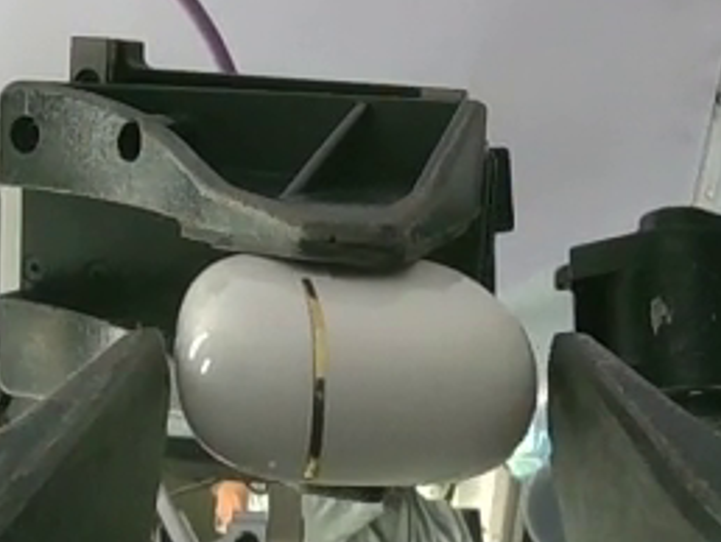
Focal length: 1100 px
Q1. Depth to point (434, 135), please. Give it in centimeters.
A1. About 21.1 centimeters.

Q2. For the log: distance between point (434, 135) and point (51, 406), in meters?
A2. About 0.115 meters.

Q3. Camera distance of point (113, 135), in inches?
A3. About 8.1 inches.

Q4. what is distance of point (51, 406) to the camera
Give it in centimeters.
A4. About 11.3 centimeters.

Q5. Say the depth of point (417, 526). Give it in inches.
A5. About 63.3 inches.

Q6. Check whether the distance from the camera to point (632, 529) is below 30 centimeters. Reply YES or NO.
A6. YES.

